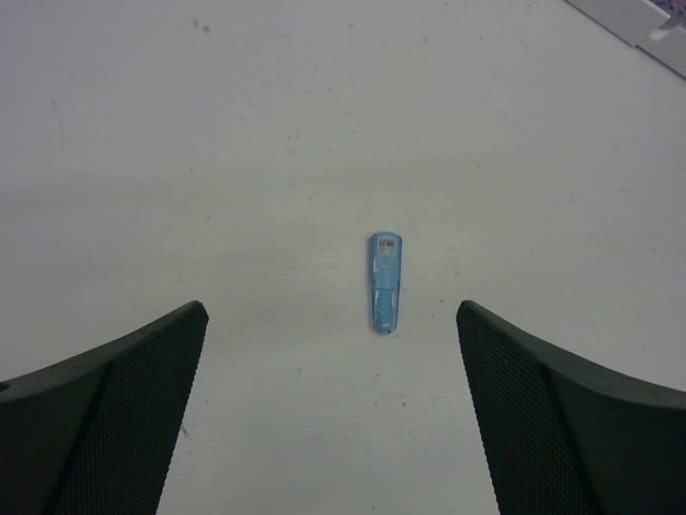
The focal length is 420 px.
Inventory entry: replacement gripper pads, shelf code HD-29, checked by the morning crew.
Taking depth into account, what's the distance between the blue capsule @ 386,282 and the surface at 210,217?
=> roughly 15.5 centimeters
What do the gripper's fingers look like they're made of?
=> They seem to be made of a dark, textured plastic or rubber.
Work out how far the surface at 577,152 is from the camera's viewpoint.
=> roughly 41.2 centimeters
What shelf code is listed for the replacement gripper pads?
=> The shelf code listed is HD-29.
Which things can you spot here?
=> Two gripper fingers, a small blue object, a pale surface, and part of a whitish item in the corner
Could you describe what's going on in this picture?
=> A small, elongated blue object lies on a pale, slightly scuffed surface. Two dark, textured gripper fingers reach in from the lower left and lower right, on either side of it. Part of a whitish or grey item shows in the top right corner.
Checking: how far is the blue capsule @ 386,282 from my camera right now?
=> roughly 34.5 centimeters
